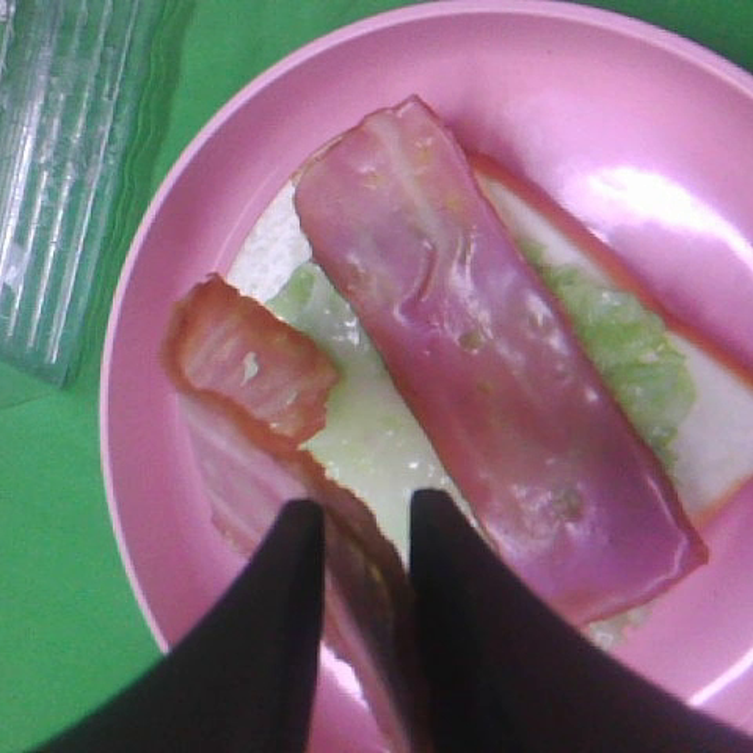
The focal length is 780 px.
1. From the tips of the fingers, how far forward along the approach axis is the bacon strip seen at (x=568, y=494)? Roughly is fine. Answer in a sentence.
The axial distance from the jaws to the bacon strip seen at (x=568, y=494) is 5 centimeters.
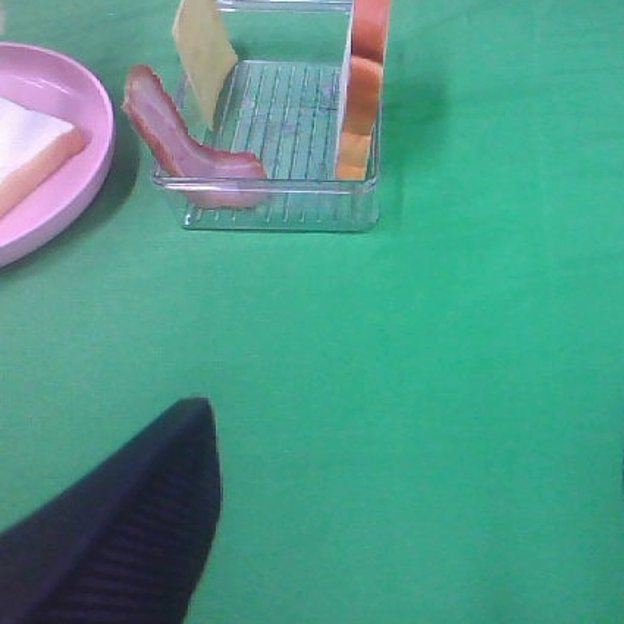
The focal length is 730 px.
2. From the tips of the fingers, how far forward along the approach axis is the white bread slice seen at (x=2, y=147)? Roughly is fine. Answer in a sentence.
The axial distance from the jaws to the white bread slice seen at (x=2, y=147) is 37 centimeters.
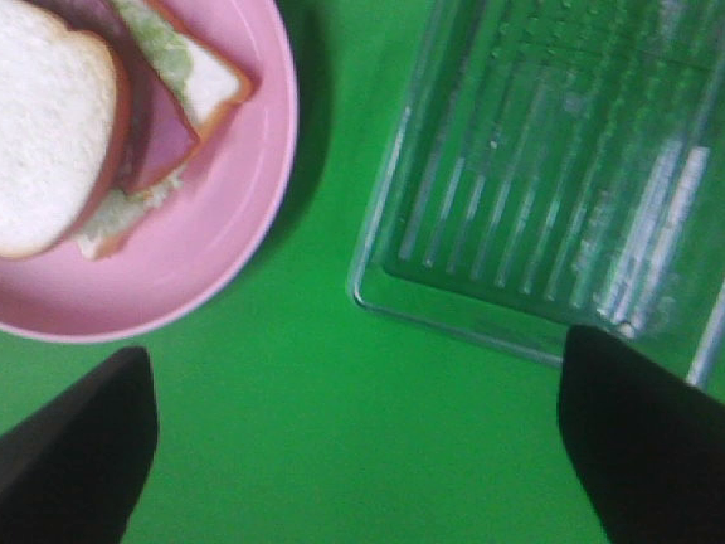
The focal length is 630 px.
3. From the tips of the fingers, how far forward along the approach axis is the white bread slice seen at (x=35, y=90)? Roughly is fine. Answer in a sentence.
The axial distance from the jaws to the white bread slice seen at (x=35, y=90) is 16 centimeters.
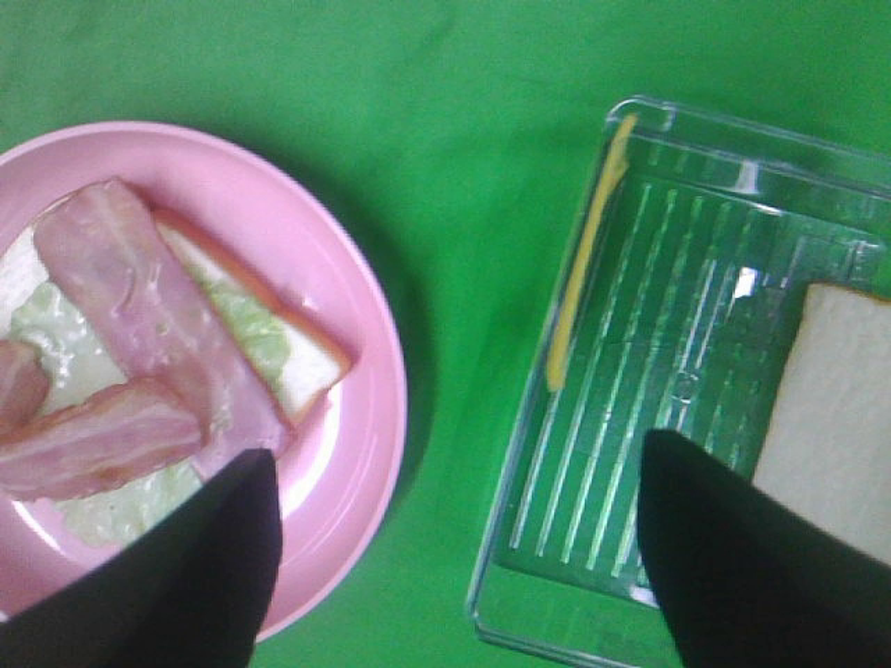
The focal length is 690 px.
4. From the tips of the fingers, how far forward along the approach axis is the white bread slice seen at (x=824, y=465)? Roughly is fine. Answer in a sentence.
The axial distance from the jaws to the white bread slice seen at (x=824, y=465) is 13 centimeters.
